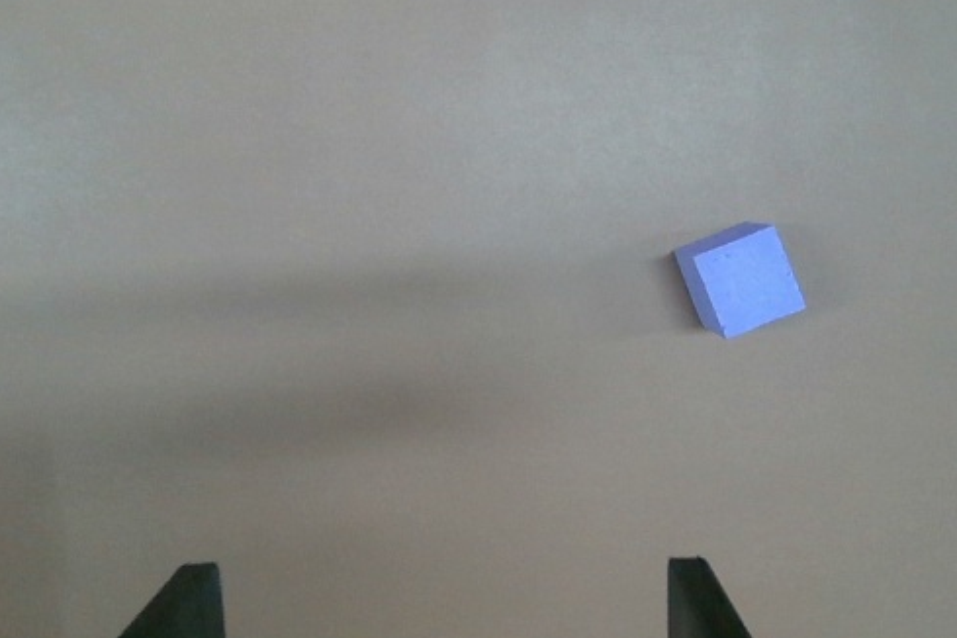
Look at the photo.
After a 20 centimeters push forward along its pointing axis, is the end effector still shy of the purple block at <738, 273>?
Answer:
yes
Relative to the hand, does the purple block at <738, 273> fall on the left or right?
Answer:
Right, no doubt.
